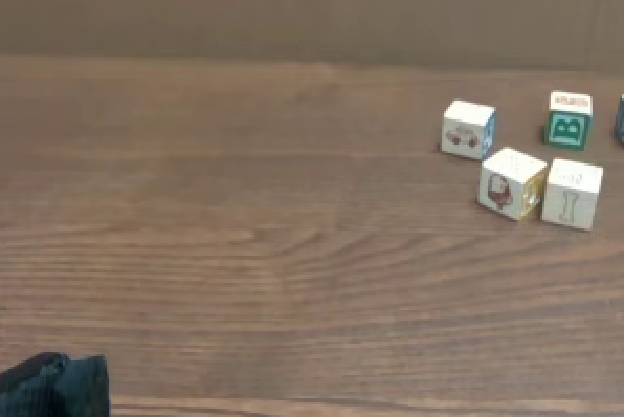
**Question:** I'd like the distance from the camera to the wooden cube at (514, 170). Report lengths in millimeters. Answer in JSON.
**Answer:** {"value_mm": 411}

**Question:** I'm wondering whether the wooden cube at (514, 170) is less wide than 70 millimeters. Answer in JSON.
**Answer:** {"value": true}

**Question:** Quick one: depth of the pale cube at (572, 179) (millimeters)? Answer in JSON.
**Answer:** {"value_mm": 405}

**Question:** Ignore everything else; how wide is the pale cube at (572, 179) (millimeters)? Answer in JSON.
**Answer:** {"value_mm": 31}

